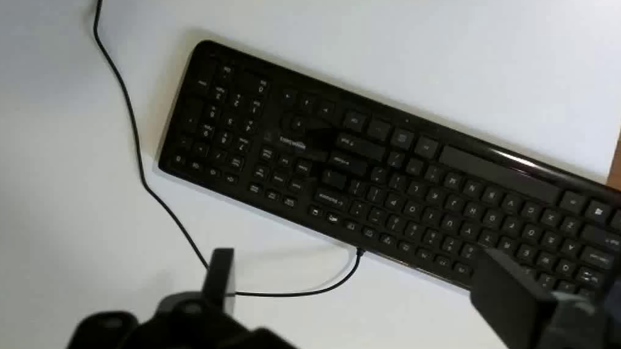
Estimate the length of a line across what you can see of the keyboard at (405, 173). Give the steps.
True size ≈ 13.7 cm
Endpoints: (376, 253), (426, 119)
Size in the image = √((426 - 376)² + (253 - 119)²) = 143 px
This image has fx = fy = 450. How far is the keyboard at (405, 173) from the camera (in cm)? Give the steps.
Depth = focal length × true size / size in the image = 450 × 13.7 / 143 = 43.1 cm
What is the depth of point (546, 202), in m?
0.415
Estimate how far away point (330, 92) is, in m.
0.424
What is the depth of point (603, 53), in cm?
38.8
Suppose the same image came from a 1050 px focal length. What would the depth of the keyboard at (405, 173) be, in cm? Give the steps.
Depth = focal length × true size / size in the image = 1050 × 13.7 / 143 = 100.6 cm
